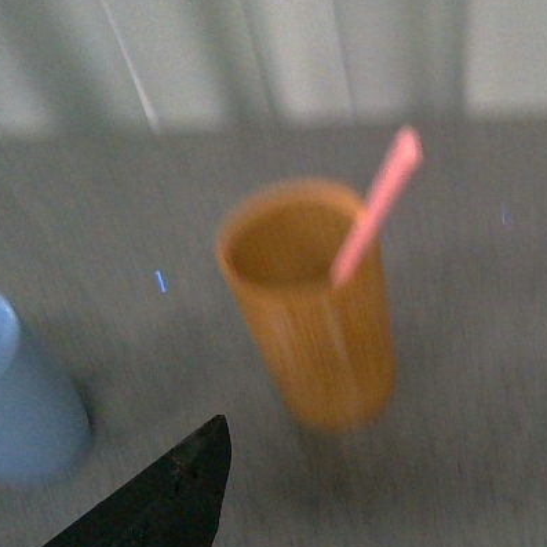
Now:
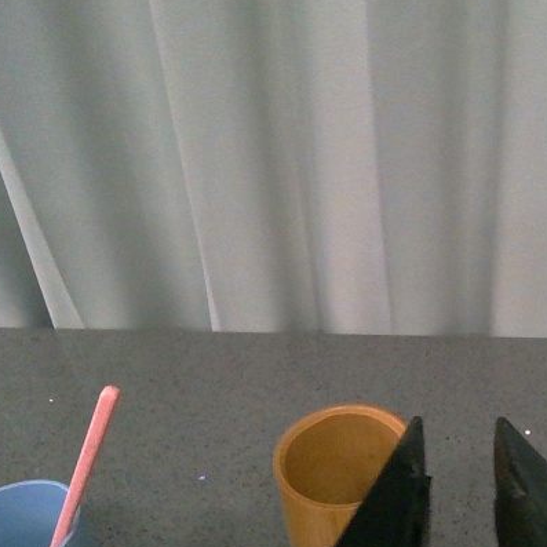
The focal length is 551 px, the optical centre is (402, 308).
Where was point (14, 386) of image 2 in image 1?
out of view
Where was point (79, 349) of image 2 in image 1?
[1, 157]
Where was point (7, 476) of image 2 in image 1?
out of view
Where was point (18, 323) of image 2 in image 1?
out of view
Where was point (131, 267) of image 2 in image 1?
[36, 54]
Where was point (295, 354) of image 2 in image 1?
[247, 146]
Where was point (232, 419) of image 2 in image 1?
[185, 220]
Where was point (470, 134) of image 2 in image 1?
out of view
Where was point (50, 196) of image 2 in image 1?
out of view
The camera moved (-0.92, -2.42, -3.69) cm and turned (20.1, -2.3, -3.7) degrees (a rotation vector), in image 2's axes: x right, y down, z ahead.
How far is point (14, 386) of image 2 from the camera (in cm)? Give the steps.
Match in image 1: out of view, so can't triangulate
Estimated depth ≈ 58.5 cm
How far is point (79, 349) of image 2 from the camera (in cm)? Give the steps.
Match in image 1: (1, 157)
Lens distortion: too large to triangulate
Estimated depth ≈ 64.4 cm
